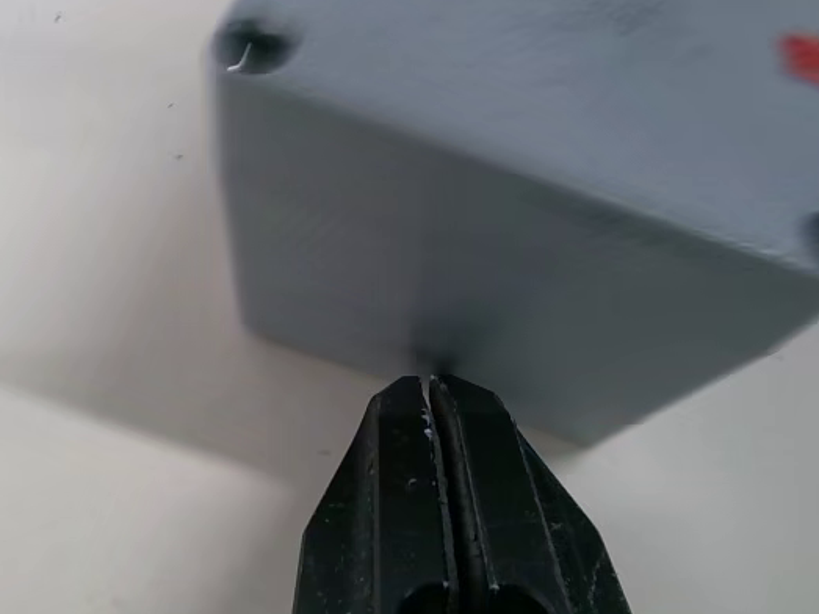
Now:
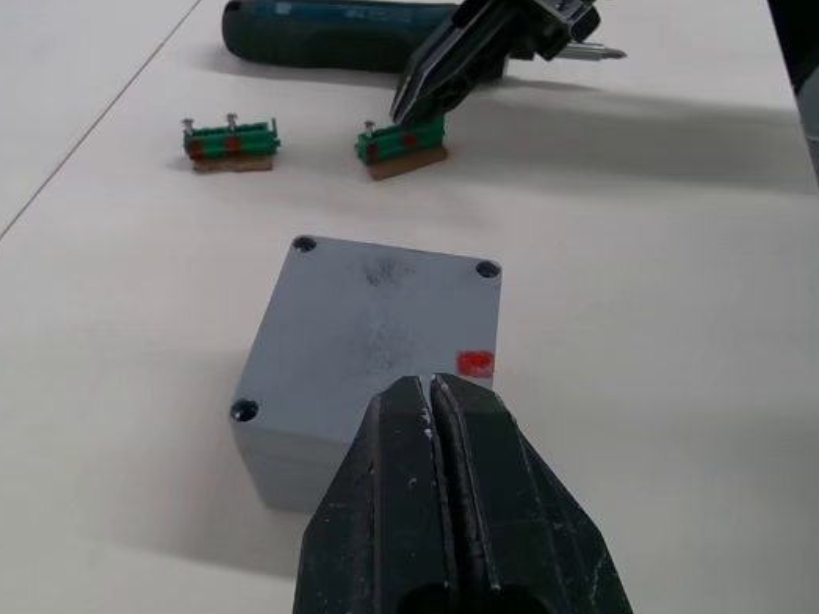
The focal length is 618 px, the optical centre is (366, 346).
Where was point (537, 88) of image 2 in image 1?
out of view
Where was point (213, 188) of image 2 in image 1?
out of view
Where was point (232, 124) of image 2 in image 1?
out of view
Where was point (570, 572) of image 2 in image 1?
on the gripper
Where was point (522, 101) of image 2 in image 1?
out of view
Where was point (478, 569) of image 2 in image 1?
on the gripper
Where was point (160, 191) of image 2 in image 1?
out of view
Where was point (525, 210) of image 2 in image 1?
out of view
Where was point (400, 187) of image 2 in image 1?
out of view
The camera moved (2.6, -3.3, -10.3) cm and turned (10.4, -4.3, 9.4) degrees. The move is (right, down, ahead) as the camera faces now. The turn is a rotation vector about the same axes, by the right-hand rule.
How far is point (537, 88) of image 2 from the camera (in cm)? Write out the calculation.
In image 1: out of view, so can't triangulate
Depth ≈ 37.4 cm
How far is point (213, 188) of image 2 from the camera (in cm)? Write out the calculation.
In image 1: out of view, so can't triangulate
Depth ≈ 31.5 cm
